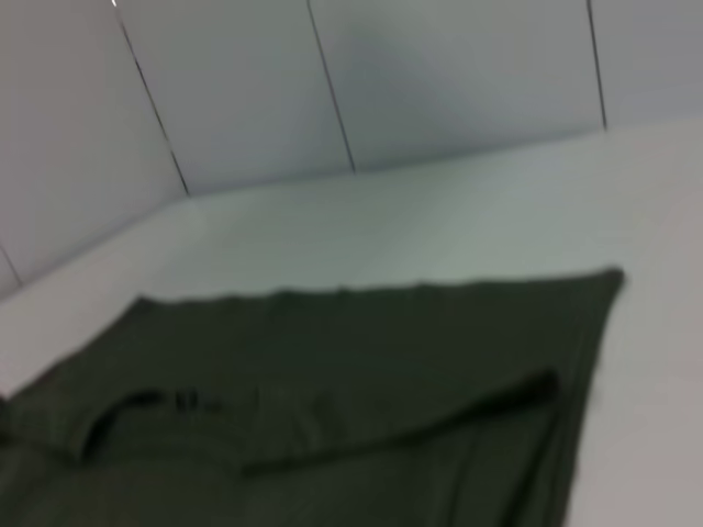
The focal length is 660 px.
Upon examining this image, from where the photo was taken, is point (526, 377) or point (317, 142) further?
point (317, 142)

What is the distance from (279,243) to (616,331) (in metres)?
0.502

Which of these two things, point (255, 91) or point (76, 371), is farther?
point (255, 91)

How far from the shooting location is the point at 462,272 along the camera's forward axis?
2.046 feet

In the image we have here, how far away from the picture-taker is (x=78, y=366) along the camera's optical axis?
673mm

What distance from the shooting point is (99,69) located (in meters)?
1.157

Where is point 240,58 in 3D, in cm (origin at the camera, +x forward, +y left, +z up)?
(110.8, 19.5, 34.2)

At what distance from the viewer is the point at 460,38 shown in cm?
93.3

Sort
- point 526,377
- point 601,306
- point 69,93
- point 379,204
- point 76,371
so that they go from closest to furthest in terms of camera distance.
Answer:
point 526,377, point 601,306, point 76,371, point 379,204, point 69,93

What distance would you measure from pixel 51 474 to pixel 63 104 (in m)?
0.774

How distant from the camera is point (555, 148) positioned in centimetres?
91.6

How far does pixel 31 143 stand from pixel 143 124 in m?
0.231

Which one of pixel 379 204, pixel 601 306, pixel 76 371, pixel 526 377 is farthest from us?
pixel 379 204

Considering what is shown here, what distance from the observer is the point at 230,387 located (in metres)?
0.540

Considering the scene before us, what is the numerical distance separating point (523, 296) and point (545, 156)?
408 millimetres

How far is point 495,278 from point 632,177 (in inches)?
9.88

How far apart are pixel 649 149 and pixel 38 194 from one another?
88.4 cm

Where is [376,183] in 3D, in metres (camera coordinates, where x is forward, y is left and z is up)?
(1.012, -0.028, 0.124)

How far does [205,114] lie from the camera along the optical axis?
119.6cm

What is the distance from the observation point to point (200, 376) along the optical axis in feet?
1.878

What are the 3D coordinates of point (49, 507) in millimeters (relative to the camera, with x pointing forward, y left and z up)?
(452, 207, -164)

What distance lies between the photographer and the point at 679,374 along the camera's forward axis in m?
0.399

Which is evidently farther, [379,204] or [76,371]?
[379,204]
